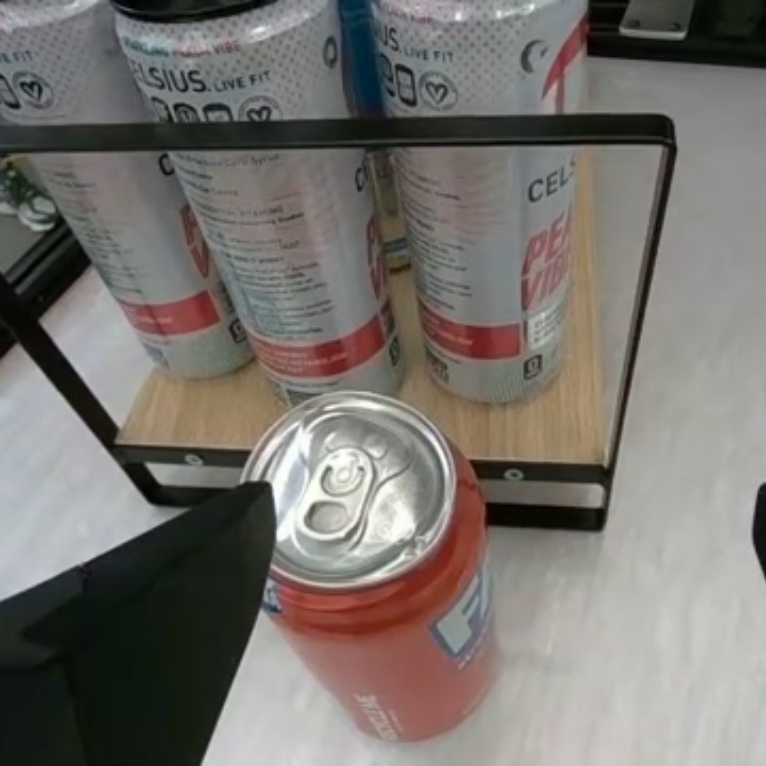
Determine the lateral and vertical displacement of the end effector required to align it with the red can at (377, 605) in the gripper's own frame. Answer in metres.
The in-plane displacement from the gripper axis to the red can at (377, 605) amounts to 0.025 metres to the left and 0.042 metres down.
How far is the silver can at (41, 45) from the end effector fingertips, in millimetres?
approx 181 millimetres
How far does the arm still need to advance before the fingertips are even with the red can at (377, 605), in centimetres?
Close to 3.1 centimetres.
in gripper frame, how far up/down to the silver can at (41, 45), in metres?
For the arm to point straight at the silver can at (41, 45), its up/down shift in gripper coordinates is 0.080 metres up.
